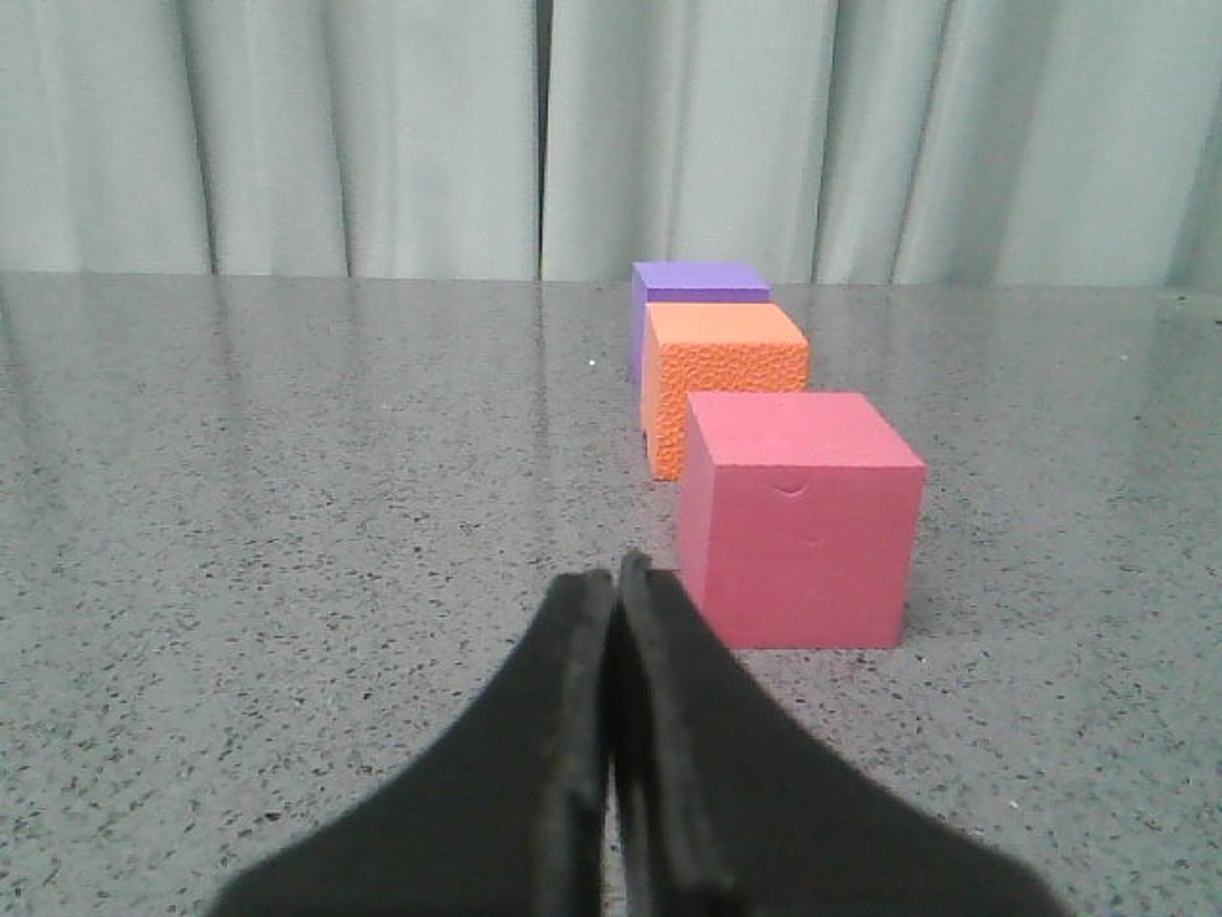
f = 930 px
Is the pinkish-red cube at (799,501)'s width under 20 centimetres? Answer in JSON. Answer: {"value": true}
What is the depth value of the pinkish-red cube at (799,501)? Report lengths in cm. Answer in JSON. Answer: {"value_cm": 26.1}
